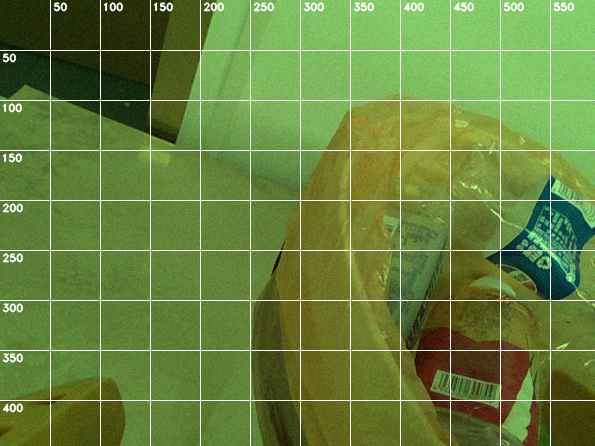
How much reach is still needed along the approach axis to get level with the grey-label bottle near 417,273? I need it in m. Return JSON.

{"answer_m": 0.103}

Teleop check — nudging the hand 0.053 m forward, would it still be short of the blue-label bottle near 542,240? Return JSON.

{"answer": true}

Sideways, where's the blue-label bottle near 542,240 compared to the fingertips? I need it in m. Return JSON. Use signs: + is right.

{"right_m": 0.112}

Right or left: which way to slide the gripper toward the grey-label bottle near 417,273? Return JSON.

{"answer": "right"}

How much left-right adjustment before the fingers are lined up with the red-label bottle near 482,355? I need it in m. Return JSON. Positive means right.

{"right_m": 0.065}

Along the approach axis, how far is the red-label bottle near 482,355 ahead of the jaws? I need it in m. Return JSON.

{"answer_m": 0.069}

